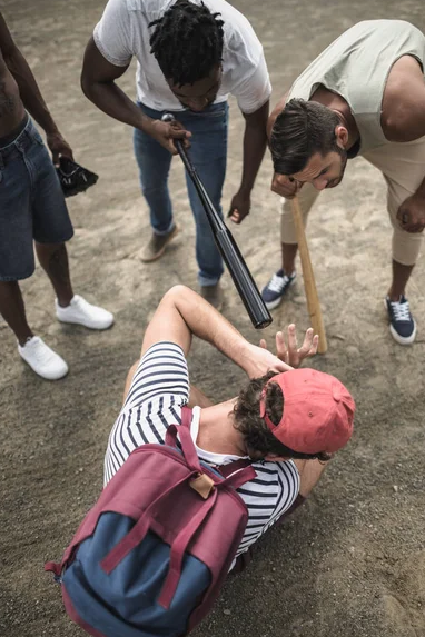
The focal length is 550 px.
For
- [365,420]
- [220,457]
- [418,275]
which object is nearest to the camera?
[220,457]

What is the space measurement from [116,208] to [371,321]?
72.1 inches

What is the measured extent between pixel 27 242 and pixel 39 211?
0.16 m

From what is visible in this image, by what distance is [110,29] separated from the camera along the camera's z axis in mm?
2070

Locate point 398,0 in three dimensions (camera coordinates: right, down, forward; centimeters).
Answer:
(211, -361, 620)

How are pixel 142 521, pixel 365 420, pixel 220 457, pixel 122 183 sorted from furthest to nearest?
1. pixel 122 183
2. pixel 365 420
3. pixel 220 457
4. pixel 142 521

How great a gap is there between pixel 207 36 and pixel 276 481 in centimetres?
152

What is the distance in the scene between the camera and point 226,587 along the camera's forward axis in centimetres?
196

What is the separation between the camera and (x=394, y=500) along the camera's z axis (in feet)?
7.07

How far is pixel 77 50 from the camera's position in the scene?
5686 millimetres

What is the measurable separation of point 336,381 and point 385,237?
2046 mm

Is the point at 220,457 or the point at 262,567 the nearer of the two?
the point at 220,457

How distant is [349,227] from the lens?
337cm

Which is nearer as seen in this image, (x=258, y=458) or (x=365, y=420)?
(x=258, y=458)

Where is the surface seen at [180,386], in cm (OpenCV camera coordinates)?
(-9, 20, 164)

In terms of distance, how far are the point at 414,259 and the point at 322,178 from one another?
774mm

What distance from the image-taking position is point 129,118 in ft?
7.68

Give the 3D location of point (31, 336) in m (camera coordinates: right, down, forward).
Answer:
(-0.87, 0.09, 2.64)

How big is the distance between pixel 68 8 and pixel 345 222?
5238 mm

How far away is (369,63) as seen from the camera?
2002 millimetres

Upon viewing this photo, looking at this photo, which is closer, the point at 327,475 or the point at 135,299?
the point at 327,475

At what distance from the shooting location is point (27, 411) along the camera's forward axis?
2.53 m

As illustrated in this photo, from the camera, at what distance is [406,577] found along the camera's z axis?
76.4 inches
